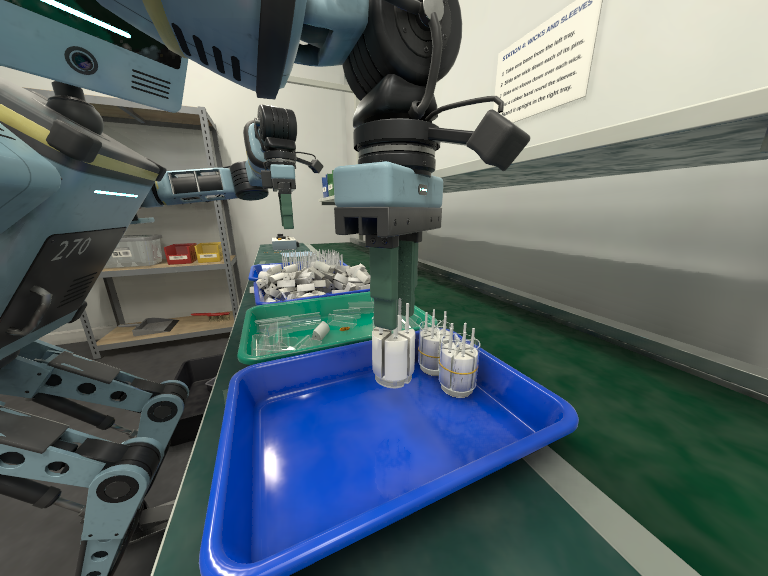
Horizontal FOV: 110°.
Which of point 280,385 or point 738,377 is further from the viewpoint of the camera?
point 738,377

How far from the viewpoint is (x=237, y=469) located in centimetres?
20.1

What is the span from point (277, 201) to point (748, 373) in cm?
259.5

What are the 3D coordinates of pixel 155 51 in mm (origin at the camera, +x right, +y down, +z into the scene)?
(-424, -438, 500)

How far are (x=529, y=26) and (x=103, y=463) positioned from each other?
4.715 ft

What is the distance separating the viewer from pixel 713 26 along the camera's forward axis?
440mm

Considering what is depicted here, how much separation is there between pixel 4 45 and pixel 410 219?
0.66 metres

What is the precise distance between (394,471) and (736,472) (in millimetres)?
300

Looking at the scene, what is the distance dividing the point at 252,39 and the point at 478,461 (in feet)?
0.95

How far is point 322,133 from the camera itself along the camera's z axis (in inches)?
92.57

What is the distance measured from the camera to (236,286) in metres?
2.40

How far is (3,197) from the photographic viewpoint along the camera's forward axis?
316 mm

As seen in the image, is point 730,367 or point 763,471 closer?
point 763,471

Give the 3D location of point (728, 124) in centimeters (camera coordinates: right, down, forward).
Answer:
(24.1, -11.5, 18.9)

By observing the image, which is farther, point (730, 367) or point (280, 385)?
point (730, 367)

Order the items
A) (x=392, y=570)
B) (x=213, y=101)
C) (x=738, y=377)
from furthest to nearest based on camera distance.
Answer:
(x=213, y=101)
(x=738, y=377)
(x=392, y=570)

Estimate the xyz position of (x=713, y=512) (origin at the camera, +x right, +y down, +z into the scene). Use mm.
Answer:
(250, 171, 205)

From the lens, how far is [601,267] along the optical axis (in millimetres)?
630

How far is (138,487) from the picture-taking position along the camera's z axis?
55.3cm

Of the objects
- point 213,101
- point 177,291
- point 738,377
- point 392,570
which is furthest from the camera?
point 177,291

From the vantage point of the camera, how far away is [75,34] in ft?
1.39

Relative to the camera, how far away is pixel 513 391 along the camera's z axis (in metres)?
0.29

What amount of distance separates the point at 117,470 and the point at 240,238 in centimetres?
207.8
